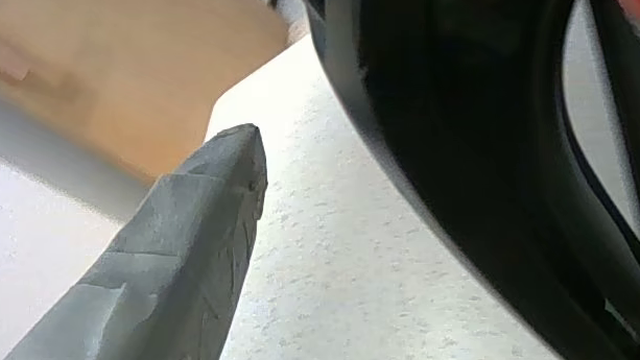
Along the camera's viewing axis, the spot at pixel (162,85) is 2.02 m out.
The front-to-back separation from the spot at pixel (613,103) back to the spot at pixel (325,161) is 0.21 m.
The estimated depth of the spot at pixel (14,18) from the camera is 1.76 m.
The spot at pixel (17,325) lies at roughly 1.38 m from the camera.
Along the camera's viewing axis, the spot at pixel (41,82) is 1.74 m out.
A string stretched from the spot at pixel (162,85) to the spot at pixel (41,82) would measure 0.36 m.
